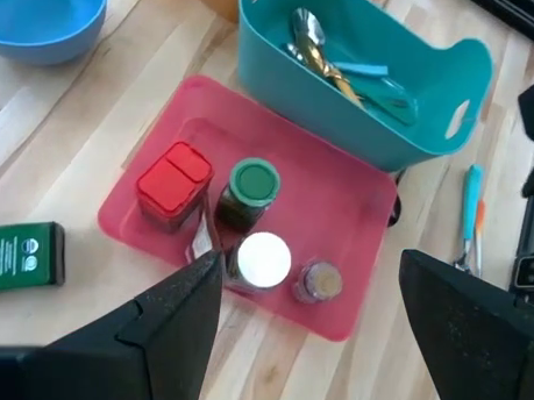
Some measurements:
**Question:** As a diptych made by cutting this image in two, which panel shows the part of the red box at (173,184), left or right? Format: JSON
**Answer:** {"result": "left"}

**Question:** With x growing to the right, is centre_x minus the red box at (173,184)'s x less than zero? Format: JSON
**Answer:** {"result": "no"}

